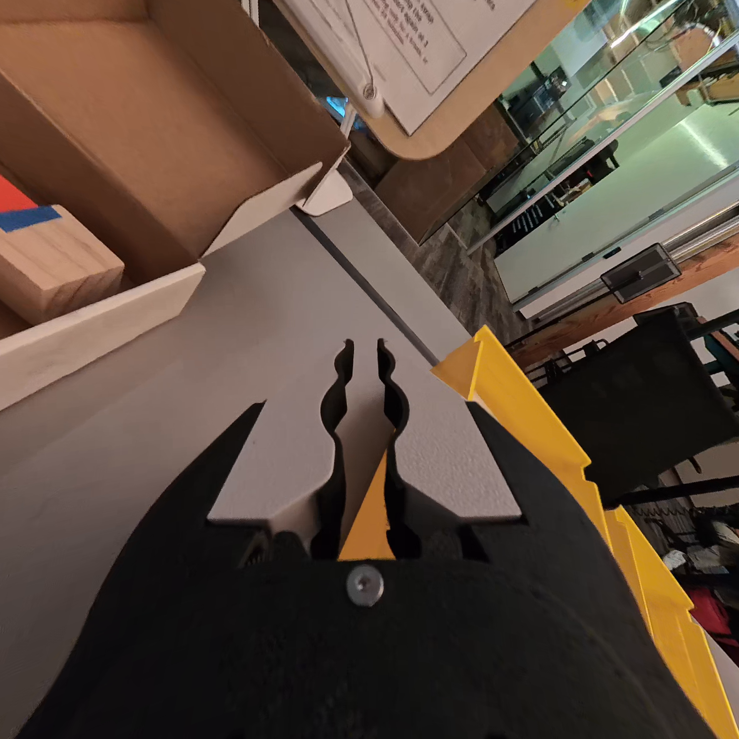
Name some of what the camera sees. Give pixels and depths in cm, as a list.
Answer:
- red cube (12,196): 15.5 cm
- yellow plastic bin (520,408): 35.2 cm
- open mailer box (159,119): 19.0 cm

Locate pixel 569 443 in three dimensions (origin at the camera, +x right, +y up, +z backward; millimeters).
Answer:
(229, -86, -356)

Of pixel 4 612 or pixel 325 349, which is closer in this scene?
pixel 4 612

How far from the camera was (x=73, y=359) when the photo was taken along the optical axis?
14.8cm

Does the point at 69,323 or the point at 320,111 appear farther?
the point at 320,111

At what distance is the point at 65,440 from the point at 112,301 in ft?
0.238

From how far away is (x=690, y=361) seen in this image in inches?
26.74

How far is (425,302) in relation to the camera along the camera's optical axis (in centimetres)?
50.1

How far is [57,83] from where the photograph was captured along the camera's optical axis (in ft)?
0.541

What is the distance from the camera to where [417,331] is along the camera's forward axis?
43.9 cm

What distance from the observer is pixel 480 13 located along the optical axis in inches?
10.21

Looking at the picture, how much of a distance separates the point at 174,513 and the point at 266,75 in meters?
0.264

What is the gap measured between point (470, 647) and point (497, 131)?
275.3cm

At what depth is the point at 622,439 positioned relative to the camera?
30.87 inches

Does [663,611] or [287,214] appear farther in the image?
[663,611]

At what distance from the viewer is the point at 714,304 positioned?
12.079ft

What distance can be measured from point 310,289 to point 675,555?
475.7cm

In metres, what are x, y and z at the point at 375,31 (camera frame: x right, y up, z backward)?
(0.005, 0.292, -0.268)
